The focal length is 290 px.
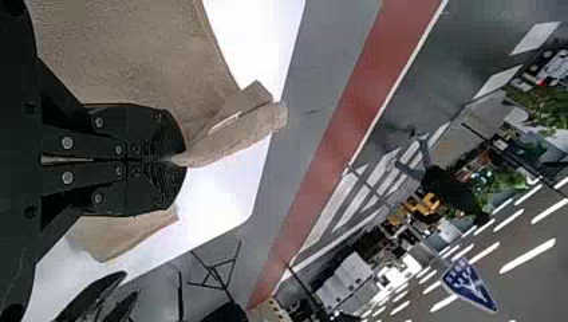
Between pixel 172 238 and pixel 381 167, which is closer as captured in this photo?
pixel 172 238

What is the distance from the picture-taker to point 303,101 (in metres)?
2.070

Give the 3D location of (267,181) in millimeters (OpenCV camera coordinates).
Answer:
(-151, 196, 2590)

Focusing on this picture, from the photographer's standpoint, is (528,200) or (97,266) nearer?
(97,266)

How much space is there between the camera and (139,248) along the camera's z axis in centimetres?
61.5

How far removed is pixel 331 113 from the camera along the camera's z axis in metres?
2.472

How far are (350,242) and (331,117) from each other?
7.041m

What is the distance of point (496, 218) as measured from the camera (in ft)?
37.707

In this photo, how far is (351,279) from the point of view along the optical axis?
8356 millimetres

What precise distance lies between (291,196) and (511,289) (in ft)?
14.818

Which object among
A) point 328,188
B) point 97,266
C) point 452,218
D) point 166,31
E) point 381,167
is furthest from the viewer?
point 452,218

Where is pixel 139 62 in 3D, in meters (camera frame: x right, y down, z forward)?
(-0.171, -0.116, 0.343)

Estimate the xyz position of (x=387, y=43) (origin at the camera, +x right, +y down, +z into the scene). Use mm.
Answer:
(812, -910, 2262)

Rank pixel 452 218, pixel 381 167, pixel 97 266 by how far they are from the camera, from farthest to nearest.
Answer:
pixel 452 218, pixel 381 167, pixel 97 266

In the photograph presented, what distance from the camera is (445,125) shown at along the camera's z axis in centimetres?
588.0

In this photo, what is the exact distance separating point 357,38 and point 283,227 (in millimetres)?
2567

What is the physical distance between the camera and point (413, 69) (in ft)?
9.603

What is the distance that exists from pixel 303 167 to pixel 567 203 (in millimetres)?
7288

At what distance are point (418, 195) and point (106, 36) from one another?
944.0 cm

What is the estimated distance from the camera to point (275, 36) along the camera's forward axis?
1.468 feet

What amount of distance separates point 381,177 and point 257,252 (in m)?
2.801

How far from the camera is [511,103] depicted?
7323 mm

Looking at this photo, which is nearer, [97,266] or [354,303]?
[97,266]
